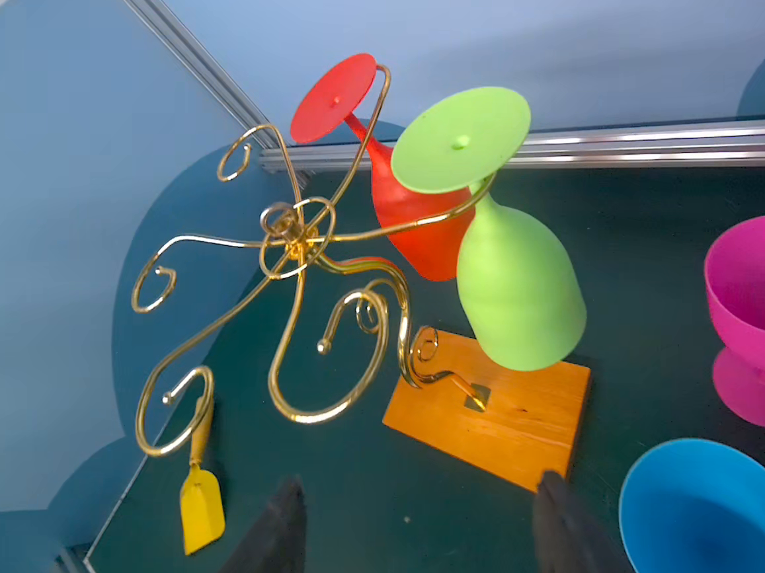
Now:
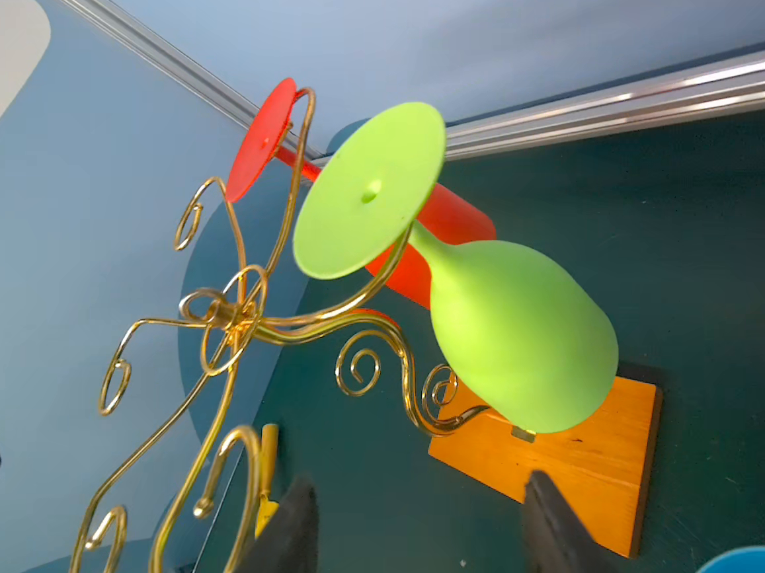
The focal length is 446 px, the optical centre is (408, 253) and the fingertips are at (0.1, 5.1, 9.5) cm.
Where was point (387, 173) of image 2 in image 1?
[474, 132]
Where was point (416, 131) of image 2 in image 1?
[503, 105]
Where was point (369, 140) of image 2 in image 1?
[456, 108]
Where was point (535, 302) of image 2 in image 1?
[543, 255]
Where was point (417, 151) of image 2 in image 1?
[505, 120]
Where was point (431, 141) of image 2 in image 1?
[518, 114]
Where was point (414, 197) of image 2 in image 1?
[504, 150]
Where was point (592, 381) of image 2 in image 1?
[567, 330]
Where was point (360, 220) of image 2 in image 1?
[453, 160]
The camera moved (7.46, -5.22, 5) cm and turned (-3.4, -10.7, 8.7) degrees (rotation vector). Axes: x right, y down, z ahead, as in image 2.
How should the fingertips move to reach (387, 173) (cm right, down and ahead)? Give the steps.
Same point in image 1: (474, 132)
Lens distortion: small
With the camera's turn undone = (474, 132) rotated by (3.4, 10.7, -8.7) degrees = (542, 81)
Disparity in x = 542 - 387 = 155 px
Pixels from centre = 542 - 408 = 134 px
Depth = (focal length * move right - pixels from centre * move ahead) / disparity = (446 * 7.46 - 134 * 5) / 155 = (3327.16 - 670) / 155 = 2657.16 / 155 = 17.1 cm
Right of the camera: about -0.8 cm
Down from the camera: about -2.9 cm
From the fingertips = (right, down, depth) - fingertips = (-0.8, -2.9, 17.1) - (0.1, 5.1, 9.5) = (-0.9, -8.0, 7.6) cm
Between the fingers? no
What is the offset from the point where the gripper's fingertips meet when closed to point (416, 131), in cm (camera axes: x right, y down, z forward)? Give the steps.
Same point in image 1: (503, 105)
Lens distortion: small
With the camera's turn undone = (503, 105) rotated by (3.4, 10.7, -8.7) degrees = (570, 45)
Disparity in x = 570 - 416 = 154 px
Pixels from centre = 570 - 408 = 162 px
Depth = (focal length * move right - pixels from centre * move ahead) / disparity = (446 * 7.46 - 162 * 5) / 154 = (3327.16 - 810) / 154 = 2517.16 / 154 = 16.3 cm
Right of the camera: about 0.3 cm
Down from the camera: about -4.2 cm
From the fingertips = (right, down, depth) - fingertips = (0.3, -4.2, 16.3) - (0.1, 5.1, 9.5) = (0.2, -9.3, 6.8) cm
Between the fingers? no
